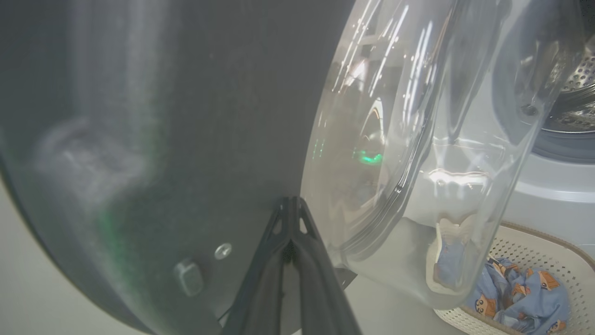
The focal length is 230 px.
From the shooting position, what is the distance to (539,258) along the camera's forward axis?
1.501 feet

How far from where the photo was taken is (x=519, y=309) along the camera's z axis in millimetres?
401

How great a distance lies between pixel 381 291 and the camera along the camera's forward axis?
519 millimetres

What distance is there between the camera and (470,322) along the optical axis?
39.1 cm

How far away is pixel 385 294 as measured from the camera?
1.685 ft

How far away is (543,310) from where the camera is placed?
1.287 ft

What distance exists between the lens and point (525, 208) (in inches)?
17.38

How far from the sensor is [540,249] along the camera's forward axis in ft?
1.488
